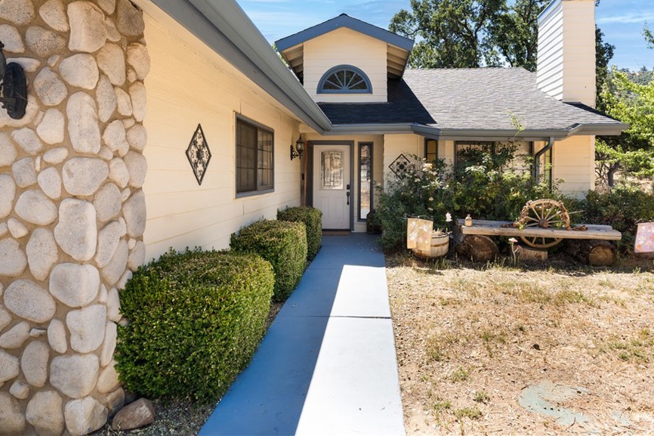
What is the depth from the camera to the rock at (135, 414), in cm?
227.1
